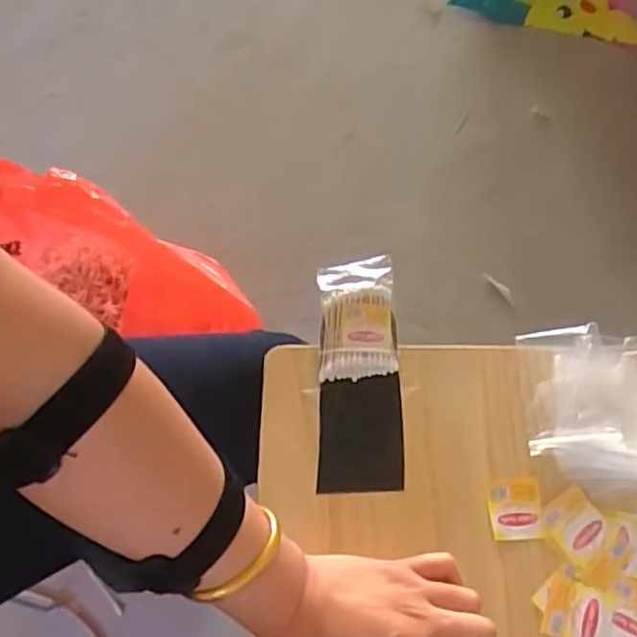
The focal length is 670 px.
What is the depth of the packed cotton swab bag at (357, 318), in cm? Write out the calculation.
Opposite edges: (350, 262), (357, 381)
Actual span: about 9.7 cm
Span in the image = sqrt((357 - 350)^2 + (381 - 262)^2) = 119 px
Distance = focal length * actual span / span in the image = 670 * 9.7 / 119 = 54.6 cm
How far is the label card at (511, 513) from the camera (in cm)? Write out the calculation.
Opposite edges: (515, 477), (515, 541)
Actual span: about 4.5 cm
Span in the image = 541 - 477 = 64 px
Distance = focal length * actual span / span in the image = 670 * 4.5 / 64 = 47.1 cm
